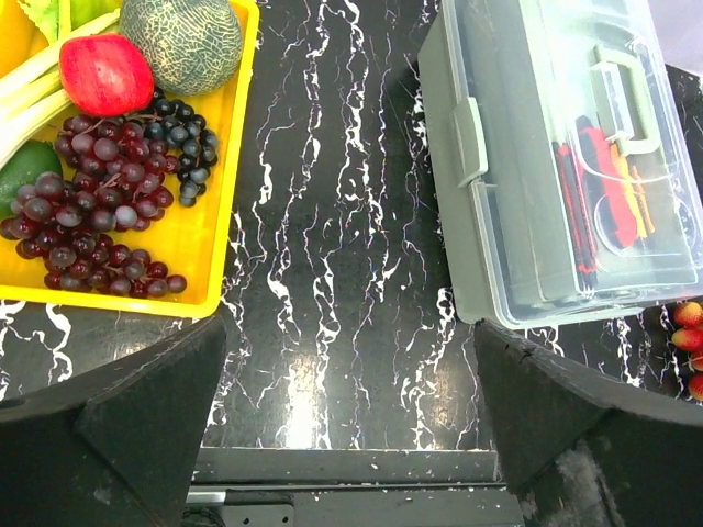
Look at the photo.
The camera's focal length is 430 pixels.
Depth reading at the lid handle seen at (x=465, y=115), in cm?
47.4 cm.
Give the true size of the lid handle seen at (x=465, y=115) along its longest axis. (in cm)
9.0 cm.
